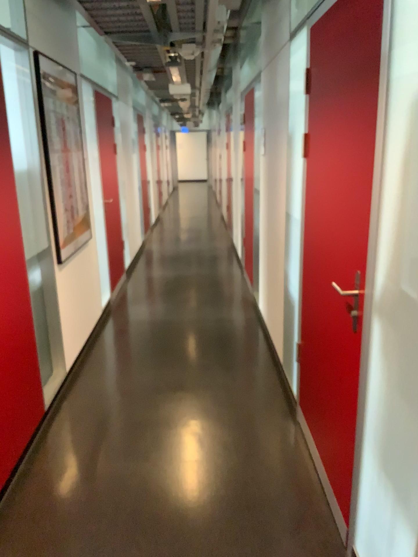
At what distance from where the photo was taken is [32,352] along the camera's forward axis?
2.52 m

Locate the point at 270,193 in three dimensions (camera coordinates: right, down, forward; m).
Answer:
(0.45, -0.57, 3.43)

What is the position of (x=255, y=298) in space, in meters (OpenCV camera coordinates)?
(0.48, 0.26, 4.82)

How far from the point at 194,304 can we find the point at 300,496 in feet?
9.20

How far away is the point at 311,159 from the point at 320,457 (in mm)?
1447

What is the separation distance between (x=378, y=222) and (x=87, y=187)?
9.70ft

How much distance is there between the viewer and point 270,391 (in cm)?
309

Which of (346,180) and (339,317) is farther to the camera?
(339,317)

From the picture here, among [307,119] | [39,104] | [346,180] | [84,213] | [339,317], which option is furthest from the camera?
[84,213]

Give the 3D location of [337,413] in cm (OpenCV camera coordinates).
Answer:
(55, 60, 198)

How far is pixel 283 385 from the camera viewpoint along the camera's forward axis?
3.16 meters

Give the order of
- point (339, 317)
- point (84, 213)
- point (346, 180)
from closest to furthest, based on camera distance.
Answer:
point (346, 180)
point (339, 317)
point (84, 213)

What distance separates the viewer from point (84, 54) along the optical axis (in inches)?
157

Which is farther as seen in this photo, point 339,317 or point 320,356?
point 320,356

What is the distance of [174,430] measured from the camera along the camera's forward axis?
268 centimetres

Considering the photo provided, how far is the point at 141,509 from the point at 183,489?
0.22 metres

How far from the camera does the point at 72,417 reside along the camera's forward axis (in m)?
2.83

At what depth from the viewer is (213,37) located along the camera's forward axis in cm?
332

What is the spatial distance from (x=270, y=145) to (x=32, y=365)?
2.12 m

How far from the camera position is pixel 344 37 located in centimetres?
170

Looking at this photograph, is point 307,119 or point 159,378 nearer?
point 307,119

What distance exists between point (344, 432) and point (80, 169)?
2.82 meters

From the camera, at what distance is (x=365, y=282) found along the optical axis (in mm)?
1564
